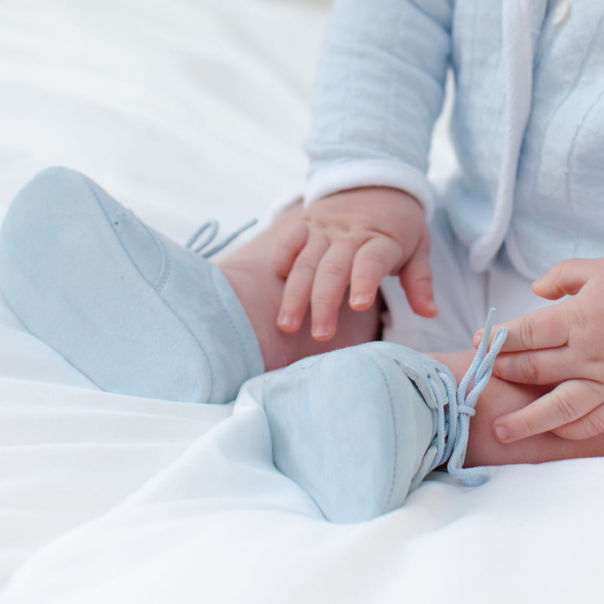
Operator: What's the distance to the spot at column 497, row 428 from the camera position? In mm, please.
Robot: roughly 314 millimetres
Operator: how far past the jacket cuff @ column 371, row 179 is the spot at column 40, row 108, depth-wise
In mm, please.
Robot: roughly 121 millimetres
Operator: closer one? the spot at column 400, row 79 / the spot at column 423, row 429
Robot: the spot at column 423, row 429
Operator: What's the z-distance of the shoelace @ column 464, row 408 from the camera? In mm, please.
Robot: roughly 309 millimetres
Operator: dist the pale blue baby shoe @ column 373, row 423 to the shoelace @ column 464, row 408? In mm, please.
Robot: roughly 43 millimetres
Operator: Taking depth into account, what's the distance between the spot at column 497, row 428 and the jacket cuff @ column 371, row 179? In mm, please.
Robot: roughly 141 millimetres
